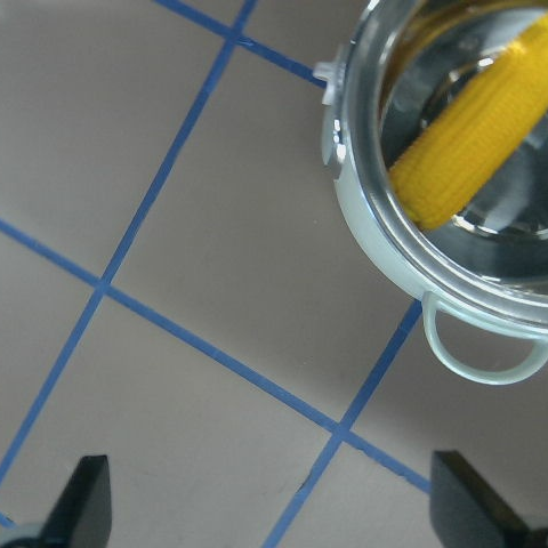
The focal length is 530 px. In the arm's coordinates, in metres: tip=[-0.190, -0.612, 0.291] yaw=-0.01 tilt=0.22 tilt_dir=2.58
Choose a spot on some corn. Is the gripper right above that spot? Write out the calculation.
Corn: pixel (481, 128)
Where the gripper would land: (304, 347)
Offset right in the picture ~ 0.113 m
Offset up in the picture ~ 0.146 m
Picture right, in the arm's axes = (cos(yaw), sin(yaw)) = (cos(-0.01), sin(-0.01)) = (1.000, -0.010)
Picture up, in the arm's axes = (-sin(yaw), cos(yaw)) = (0.010, 1.000)
Move = offset right * picture right + offset up * picture up = 0.113 * (1.000, -0.010) + 0.146 * (0.010, 1.000) = (0.114, 0.145) m
Target = tip + move = (-0.190, -0.612) + (0.114, 0.145) = (-0.076, -0.467) m
Length of the move = sqrt(0.114**2 + 0.145**2) = 0.184 m
Lined up (within 0.02 m)? 0.184 >= 0.02, so no
